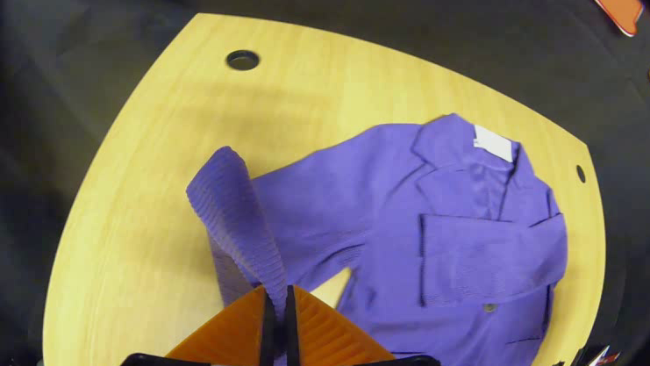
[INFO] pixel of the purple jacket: <411, 226>
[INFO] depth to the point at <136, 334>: 21.3 cm
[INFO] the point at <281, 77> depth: 40.8 cm
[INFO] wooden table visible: Yes
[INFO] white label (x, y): <494, 144>
